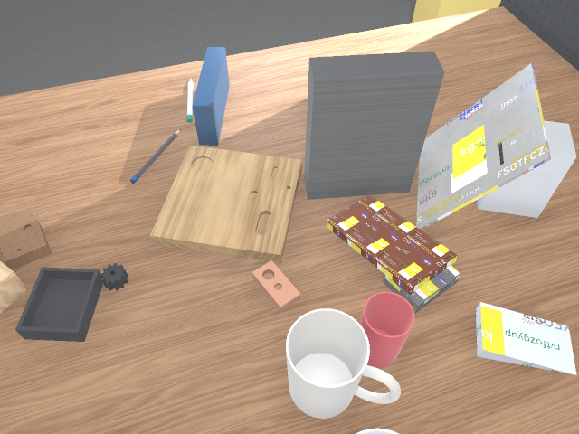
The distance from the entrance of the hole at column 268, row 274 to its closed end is 8 mm.
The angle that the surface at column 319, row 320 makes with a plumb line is 2°.
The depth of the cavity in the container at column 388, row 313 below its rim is 80 mm.
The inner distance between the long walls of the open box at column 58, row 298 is 61 mm.
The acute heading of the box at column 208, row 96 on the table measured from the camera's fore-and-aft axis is 2°.
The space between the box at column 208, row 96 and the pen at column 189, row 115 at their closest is 19 mm.
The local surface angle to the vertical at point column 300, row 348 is 2°.
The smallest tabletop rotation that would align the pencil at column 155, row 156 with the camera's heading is 25°.
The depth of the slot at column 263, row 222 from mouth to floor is 7 mm.
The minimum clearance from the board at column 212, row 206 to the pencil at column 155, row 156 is 40 mm.
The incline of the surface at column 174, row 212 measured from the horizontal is 0°.
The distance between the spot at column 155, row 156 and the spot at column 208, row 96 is 122 mm.
